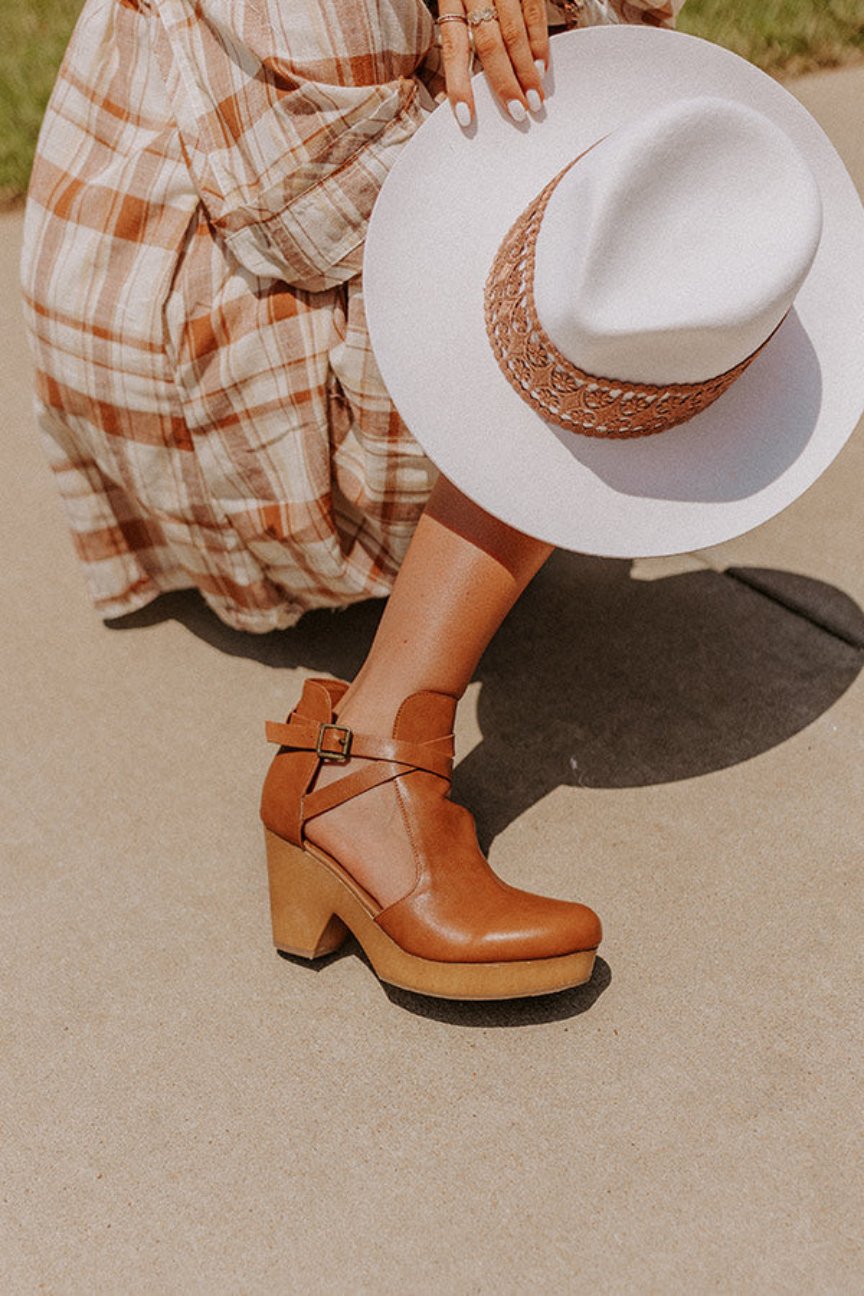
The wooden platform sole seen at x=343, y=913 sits 115 cm from the camera.
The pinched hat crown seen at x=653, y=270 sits 101 cm from the camera.
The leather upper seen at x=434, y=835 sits 113 cm from the camera.
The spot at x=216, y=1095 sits 112 cm from the camera.
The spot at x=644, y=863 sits 123 cm from the camera.
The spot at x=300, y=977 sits 118 cm from the camera.
